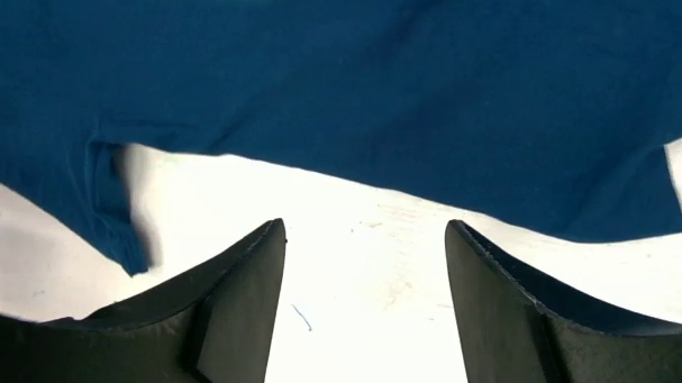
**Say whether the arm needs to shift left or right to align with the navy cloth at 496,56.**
right

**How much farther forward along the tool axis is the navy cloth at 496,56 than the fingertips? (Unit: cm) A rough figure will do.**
13 cm

